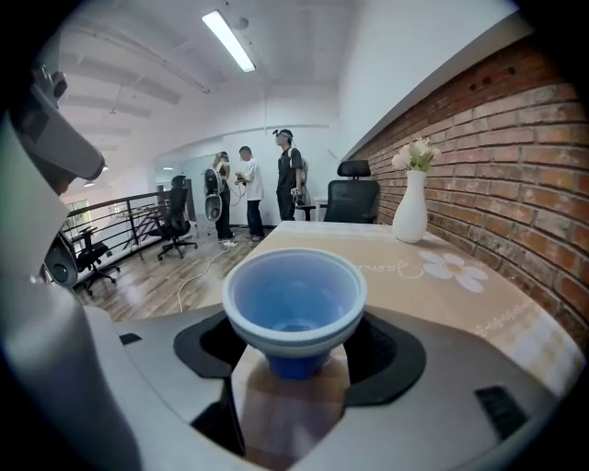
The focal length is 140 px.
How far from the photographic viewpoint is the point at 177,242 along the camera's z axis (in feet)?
6.129

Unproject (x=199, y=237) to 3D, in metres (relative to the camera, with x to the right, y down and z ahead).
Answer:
(-2.049, 0.082, 2.601)

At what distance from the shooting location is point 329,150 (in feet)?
7.883

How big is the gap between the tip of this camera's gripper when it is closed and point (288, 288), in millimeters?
9

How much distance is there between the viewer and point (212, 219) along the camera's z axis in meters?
2.200

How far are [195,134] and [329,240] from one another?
13.403ft

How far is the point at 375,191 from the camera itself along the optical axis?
112.0cm

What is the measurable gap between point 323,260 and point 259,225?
2466 mm

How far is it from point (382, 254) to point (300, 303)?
0.837 feet

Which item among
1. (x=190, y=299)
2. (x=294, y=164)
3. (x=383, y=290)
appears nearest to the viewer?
(x=383, y=290)

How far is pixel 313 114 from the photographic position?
220.5 cm

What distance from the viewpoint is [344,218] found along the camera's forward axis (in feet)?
4.285

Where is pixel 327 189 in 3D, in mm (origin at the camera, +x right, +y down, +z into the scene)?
(615, -869, 2638)

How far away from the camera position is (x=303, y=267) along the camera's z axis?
107mm

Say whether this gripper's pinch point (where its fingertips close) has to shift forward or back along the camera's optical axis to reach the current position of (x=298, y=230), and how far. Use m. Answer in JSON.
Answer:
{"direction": "forward", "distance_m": 0.340}

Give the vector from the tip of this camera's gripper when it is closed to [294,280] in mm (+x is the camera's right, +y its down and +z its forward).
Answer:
(6, -16, 1)

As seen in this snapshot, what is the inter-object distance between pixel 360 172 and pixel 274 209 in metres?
2.012

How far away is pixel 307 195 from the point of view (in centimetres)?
223.3

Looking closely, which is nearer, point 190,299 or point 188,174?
point 190,299

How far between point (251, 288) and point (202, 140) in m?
3.981

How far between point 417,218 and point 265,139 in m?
3.014

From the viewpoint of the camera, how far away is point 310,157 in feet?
8.188

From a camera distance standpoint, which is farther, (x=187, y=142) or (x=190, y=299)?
(x=187, y=142)

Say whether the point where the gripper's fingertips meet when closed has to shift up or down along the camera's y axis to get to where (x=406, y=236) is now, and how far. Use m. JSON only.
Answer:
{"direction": "up", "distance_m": 0.045}

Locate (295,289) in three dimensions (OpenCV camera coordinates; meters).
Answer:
(0.000, 0.044, 0.107)

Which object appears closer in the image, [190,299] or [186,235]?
[190,299]

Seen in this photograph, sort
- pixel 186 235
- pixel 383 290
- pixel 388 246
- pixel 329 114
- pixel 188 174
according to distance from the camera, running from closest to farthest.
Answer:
pixel 383 290
pixel 388 246
pixel 329 114
pixel 186 235
pixel 188 174
